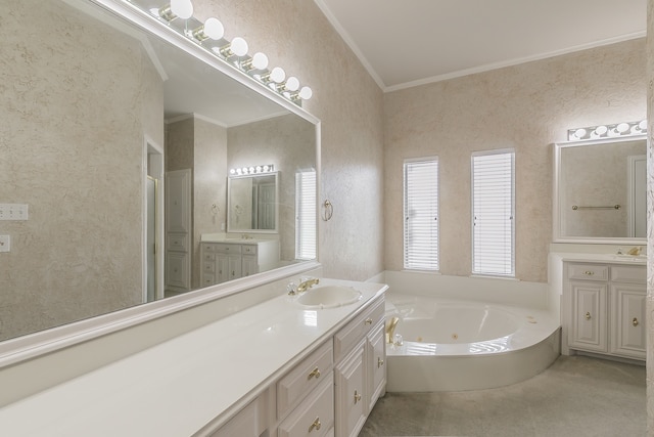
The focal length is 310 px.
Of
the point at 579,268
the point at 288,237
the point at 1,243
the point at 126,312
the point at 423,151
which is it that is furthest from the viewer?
the point at 423,151

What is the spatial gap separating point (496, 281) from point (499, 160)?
1.34 metres

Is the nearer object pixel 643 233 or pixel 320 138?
pixel 320 138

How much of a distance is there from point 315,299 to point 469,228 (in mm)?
2391

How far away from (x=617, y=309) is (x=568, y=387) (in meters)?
0.85

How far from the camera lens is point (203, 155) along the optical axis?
1.42 metres

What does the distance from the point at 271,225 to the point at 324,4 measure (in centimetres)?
182

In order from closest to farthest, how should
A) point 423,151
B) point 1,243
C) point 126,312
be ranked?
1. point 1,243
2. point 126,312
3. point 423,151

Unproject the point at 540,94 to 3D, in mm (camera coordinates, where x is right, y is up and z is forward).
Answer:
(2218, 1287, 3182)

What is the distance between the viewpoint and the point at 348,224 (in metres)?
2.87

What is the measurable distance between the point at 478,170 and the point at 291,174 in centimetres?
243

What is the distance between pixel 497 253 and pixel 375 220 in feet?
4.55

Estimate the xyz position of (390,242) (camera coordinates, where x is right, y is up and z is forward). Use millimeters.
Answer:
(821, -302, 3926)

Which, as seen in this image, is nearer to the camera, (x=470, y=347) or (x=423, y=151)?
(x=470, y=347)

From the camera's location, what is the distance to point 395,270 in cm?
388

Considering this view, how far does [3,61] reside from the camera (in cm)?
76

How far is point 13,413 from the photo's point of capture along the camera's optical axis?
71cm

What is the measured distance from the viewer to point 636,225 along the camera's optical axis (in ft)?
9.20

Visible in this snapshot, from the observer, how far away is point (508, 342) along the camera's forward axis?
7.98 feet

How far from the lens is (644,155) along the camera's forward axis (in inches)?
110

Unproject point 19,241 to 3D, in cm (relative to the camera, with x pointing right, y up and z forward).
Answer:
(-80, -6, 79)

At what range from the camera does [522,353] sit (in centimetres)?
235

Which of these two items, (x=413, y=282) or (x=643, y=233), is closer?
(x=643, y=233)
